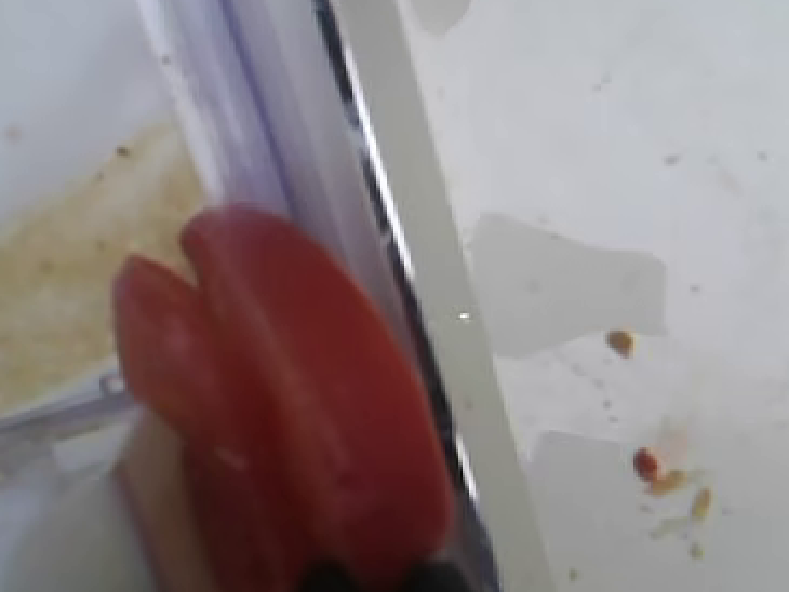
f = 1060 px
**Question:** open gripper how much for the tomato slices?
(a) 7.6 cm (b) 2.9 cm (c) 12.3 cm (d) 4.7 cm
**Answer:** b

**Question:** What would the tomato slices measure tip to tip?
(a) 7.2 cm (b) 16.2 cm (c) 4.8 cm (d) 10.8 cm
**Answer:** c

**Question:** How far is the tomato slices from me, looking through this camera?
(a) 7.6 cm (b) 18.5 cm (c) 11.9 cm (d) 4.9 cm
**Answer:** c

